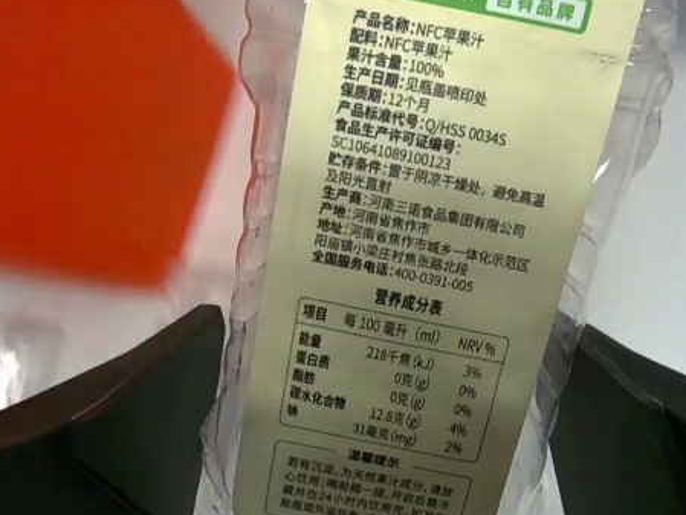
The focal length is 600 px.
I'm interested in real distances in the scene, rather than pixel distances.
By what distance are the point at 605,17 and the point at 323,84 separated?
0.04 metres

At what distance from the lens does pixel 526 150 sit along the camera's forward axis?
83mm

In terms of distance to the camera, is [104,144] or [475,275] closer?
[475,275]

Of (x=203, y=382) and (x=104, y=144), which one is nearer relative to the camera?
(x=203, y=382)

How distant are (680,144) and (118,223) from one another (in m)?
0.42

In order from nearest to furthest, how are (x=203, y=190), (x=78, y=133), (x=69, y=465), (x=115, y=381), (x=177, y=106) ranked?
(x=69, y=465) → (x=115, y=381) → (x=78, y=133) → (x=177, y=106) → (x=203, y=190)

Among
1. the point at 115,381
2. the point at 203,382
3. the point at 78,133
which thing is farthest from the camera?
the point at 78,133

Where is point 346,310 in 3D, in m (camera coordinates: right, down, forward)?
(0.001, 0.008, 0.093)

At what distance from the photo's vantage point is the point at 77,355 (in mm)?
539

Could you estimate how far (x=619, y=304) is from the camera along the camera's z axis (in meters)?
0.41

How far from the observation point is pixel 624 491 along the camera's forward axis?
9.0 cm

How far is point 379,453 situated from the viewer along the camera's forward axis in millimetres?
98

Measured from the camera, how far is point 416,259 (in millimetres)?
89

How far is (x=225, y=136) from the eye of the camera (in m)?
0.54

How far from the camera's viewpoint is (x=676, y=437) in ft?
0.24

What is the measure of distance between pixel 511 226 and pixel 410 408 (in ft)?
0.11

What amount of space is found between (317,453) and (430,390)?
2.2cm

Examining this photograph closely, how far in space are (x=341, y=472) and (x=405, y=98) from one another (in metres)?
0.06

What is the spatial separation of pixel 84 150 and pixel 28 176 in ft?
0.14

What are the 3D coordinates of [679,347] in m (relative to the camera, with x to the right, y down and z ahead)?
(0.228, 0.061, 0.392)

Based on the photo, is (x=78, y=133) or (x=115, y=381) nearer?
(x=115, y=381)

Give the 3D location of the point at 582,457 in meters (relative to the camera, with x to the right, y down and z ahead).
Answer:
(0.044, 0.037, 0.109)

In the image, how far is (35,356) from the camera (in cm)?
55.3
